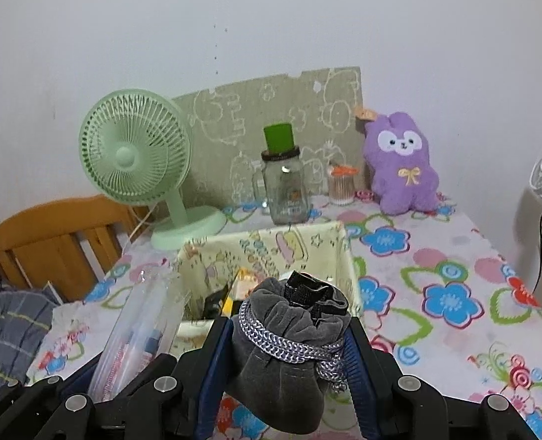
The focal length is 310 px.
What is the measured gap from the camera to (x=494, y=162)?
0.61m

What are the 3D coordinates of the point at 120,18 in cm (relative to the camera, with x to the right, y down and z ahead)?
(-36.1, -49.1, 55.1)

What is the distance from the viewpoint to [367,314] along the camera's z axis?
0.34 m

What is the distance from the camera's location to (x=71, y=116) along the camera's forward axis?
66.6cm

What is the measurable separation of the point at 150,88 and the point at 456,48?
0.70m

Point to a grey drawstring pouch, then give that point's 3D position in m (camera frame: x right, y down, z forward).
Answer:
[284, 355], at (0.004, 0.043, 0.090)

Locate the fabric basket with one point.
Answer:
(339, 251)

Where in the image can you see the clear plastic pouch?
(140, 330)

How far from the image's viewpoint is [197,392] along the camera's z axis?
7.1 centimetres

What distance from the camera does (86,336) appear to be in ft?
1.24

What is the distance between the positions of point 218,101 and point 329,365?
64.5 centimetres

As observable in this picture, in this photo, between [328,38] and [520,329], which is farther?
[328,38]

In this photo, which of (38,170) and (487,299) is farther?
(38,170)

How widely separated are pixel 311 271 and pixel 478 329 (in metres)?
0.22

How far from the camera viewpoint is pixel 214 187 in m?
0.73

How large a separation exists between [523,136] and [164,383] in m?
0.88

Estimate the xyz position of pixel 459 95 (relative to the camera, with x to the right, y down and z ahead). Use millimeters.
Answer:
(423, -298, 562)

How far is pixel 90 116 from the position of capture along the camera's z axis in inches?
17.39

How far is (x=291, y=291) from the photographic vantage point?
10.4cm

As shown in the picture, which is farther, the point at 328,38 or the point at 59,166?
the point at 59,166
